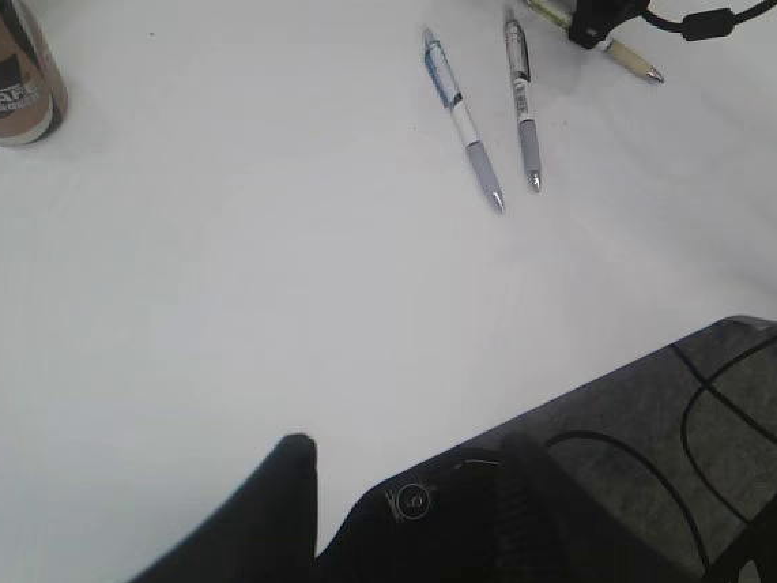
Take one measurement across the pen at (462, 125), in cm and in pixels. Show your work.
True size ≈ 14.6 cm
Edge pixels: (423, 32), (499, 211)
Size in the image = √((499 - 423)² + (211 - 32)²) = 194 px
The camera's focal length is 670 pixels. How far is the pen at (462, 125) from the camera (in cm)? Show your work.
Distance from the camera = focal length × true size / size in the image = 670 × 14.6 / 194 = 50.4 cm
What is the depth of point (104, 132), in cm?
42.2
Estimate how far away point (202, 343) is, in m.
0.406
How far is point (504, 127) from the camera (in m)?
0.495
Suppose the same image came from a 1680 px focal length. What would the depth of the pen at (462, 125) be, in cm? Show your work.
Distance from the camera = focal length × true size / size in the image = 1680 × 14.6 / 194 = 126.4 cm
